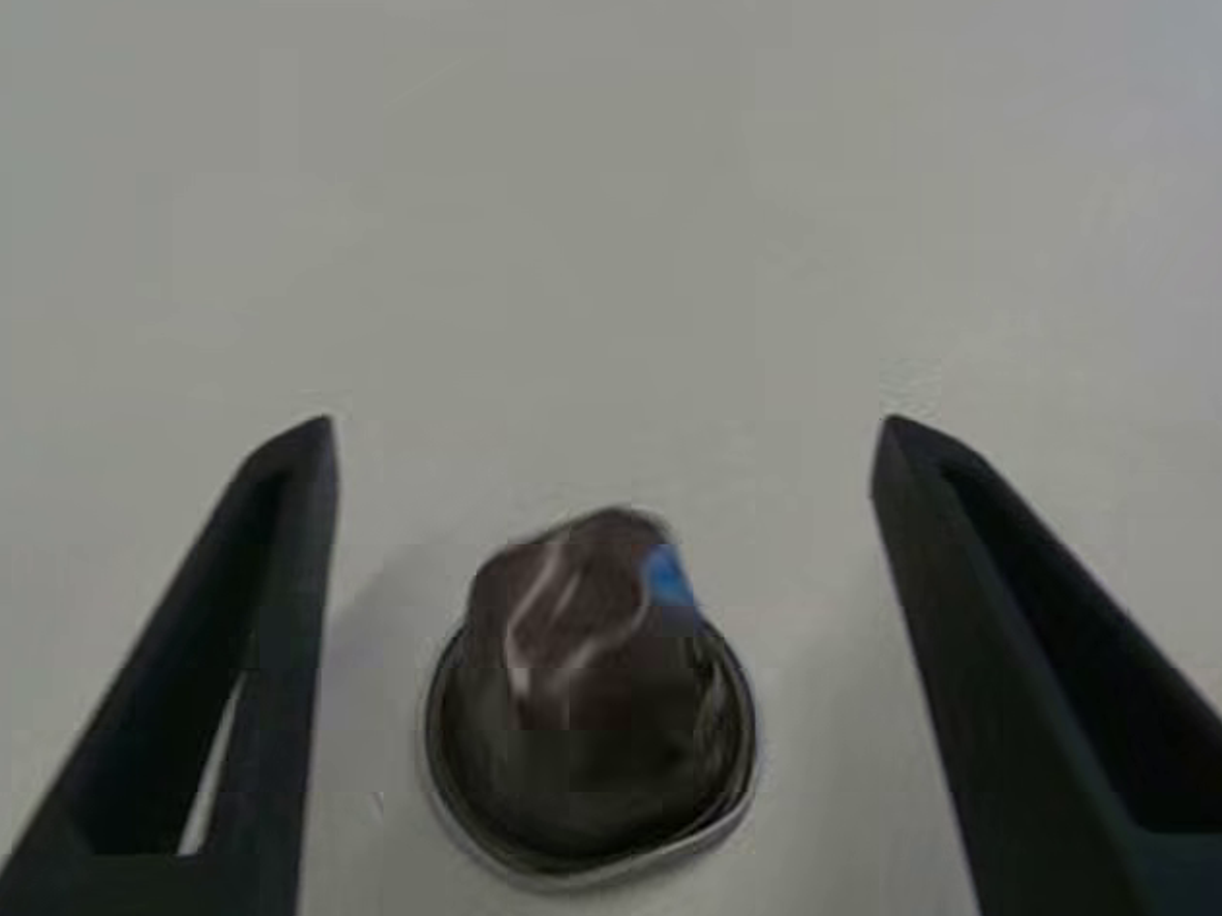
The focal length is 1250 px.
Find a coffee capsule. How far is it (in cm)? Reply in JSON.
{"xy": [593, 696], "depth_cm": 12.0}
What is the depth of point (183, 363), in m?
0.18
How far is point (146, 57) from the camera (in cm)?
21.9
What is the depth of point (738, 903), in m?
0.13
